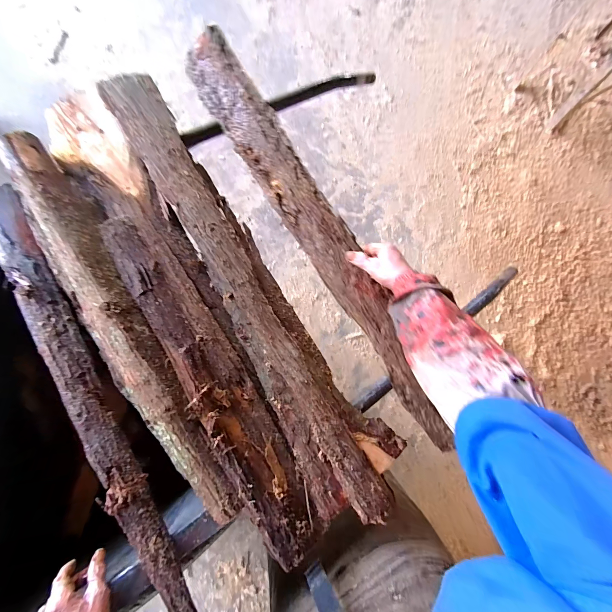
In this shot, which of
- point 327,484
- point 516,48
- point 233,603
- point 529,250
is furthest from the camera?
point 516,48

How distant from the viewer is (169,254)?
558 mm

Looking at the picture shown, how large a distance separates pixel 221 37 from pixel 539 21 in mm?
2075

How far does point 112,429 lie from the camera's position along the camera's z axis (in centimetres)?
49.0

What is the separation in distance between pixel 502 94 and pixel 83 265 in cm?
202.2

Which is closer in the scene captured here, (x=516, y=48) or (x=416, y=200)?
(x=416, y=200)

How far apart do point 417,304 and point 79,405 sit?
57.6 cm

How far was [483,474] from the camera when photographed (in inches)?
11.44

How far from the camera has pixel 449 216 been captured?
140.0 cm

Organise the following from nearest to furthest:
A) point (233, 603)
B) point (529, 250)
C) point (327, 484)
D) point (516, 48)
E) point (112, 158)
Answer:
point (327, 484) < point (112, 158) < point (233, 603) < point (529, 250) < point (516, 48)

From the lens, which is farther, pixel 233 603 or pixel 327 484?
pixel 233 603

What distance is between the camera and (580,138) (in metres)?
1.51

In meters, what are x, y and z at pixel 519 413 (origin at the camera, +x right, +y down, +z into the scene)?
(0.204, 0.103, 0.278)

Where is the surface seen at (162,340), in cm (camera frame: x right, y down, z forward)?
(-25.4, 6.2, 51.5)

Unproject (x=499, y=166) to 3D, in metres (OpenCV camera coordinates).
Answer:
(0.970, -0.699, 1.459)

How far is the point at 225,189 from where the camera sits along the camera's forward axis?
140.0 cm

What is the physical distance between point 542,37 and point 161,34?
2.06 m

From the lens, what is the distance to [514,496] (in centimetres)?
25.1

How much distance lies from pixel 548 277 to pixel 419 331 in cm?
138.6

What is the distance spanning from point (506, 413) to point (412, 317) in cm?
18.0

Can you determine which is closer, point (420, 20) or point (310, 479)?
point (310, 479)

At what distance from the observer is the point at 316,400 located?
1.704ft

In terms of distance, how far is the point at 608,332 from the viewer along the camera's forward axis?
134.7 cm
